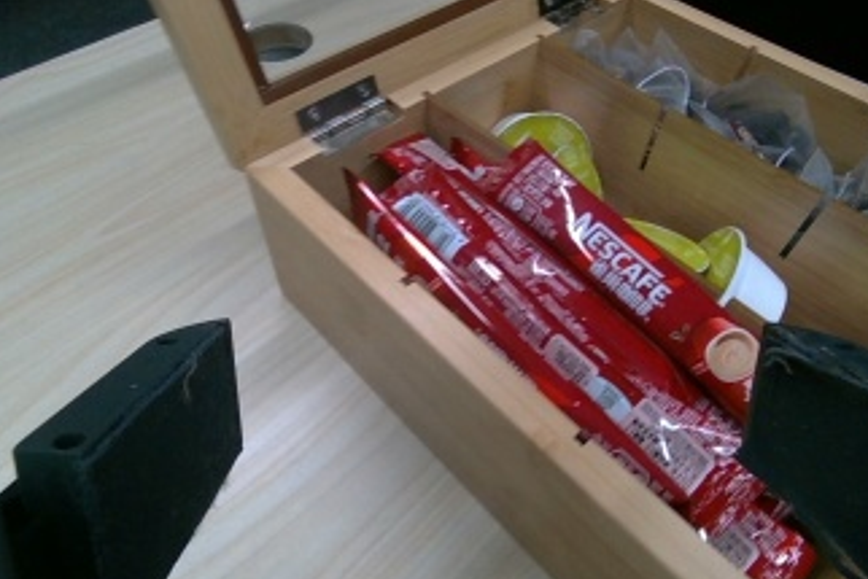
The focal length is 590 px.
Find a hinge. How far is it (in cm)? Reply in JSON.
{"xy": [354, 109], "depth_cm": 23.6}
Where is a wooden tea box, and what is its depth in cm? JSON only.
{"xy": [475, 63], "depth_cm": 25.6}
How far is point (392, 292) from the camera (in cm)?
18.2
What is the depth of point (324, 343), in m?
0.258
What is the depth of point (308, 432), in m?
0.234
